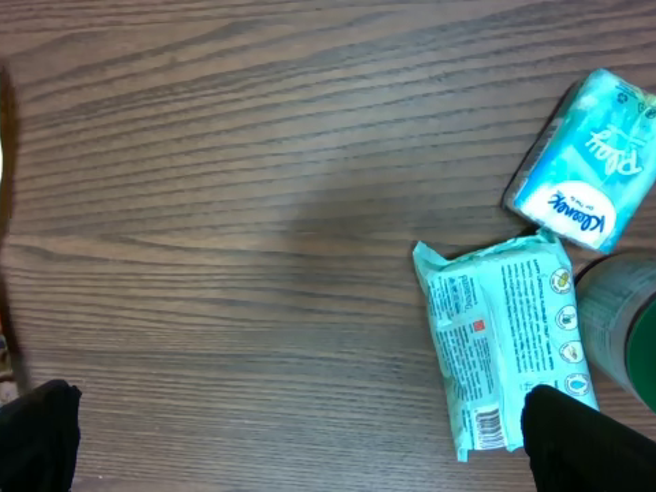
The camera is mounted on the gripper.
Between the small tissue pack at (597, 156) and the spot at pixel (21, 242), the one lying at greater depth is the spot at pixel (21, 242).
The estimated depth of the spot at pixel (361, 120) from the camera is 24.4 centimeters.
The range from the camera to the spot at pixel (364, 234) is 25.2 centimeters.
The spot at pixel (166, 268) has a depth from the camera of 26.5 centimeters.
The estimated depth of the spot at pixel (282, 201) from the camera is 25.4 centimeters.
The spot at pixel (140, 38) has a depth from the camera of 24.8 centimeters.
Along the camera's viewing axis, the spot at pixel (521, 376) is 23.3 centimeters out.
